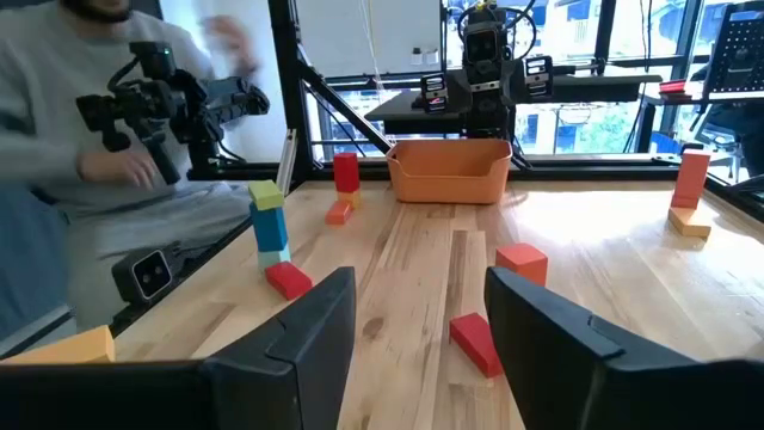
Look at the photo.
**From the viewpoint of someone looking back toward the camera, is the red block @ (x=468, y=327) right of the green block @ (x=266, y=196)?**
No

**If this photo were flipped upside down, would the red block @ (x=468, y=327) appear below the green block @ (x=266, y=196)?**
No

**If the image were flipped top to bottom before planning, on which side, right or left, would the green block @ (x=266, y=196) appear?**
Left

**If the gripper's shell got scuffed by the orange block @ (x=518, y=257), which side, right or left in the camera's view, would the scuff most likely be on?**
Right

